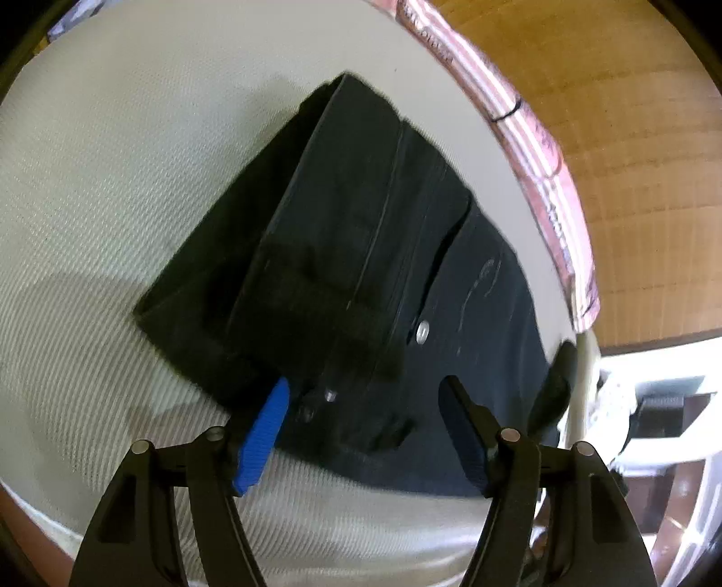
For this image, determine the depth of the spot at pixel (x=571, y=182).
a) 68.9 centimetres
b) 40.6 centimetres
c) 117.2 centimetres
b)
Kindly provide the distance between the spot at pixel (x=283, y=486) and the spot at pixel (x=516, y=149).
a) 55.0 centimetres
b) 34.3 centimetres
a)
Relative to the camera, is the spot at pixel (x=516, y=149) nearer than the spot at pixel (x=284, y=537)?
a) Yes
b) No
b)
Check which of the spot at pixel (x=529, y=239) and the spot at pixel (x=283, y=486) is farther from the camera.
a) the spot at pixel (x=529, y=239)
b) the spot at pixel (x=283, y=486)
a)
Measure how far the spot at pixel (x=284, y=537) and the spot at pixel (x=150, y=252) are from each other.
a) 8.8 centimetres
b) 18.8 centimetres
b)
